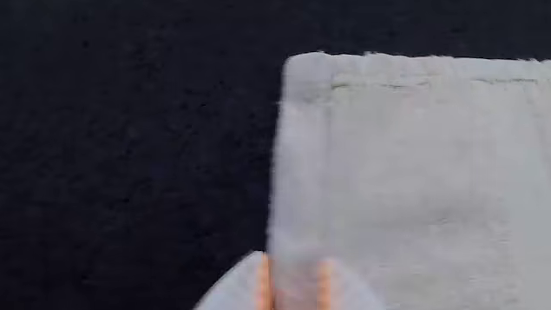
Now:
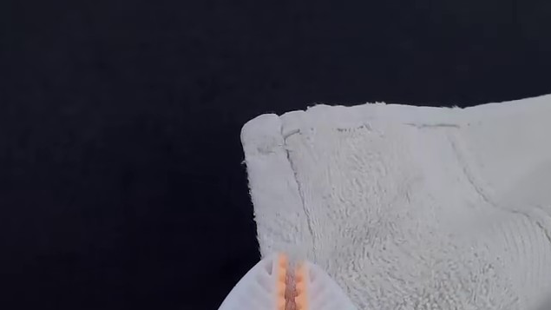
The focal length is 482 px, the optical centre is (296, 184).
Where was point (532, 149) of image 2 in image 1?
out of view
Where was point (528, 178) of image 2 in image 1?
out of view
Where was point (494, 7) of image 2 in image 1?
out of view
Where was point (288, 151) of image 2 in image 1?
moved
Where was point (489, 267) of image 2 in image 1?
out of view
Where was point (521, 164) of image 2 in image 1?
out of view
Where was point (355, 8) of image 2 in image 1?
out of view
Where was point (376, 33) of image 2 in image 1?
out of view
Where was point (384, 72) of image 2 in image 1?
out of view
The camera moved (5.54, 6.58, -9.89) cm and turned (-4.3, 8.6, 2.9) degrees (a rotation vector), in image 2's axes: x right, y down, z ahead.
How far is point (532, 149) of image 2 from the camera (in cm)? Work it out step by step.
Same point in image 1: out of view, so can't triangulate
Depth ≈ 18.0 cm
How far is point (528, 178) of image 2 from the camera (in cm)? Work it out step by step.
Same point in image 1: out of view, so can't triangulate
Depth ≈ 17.2 cm
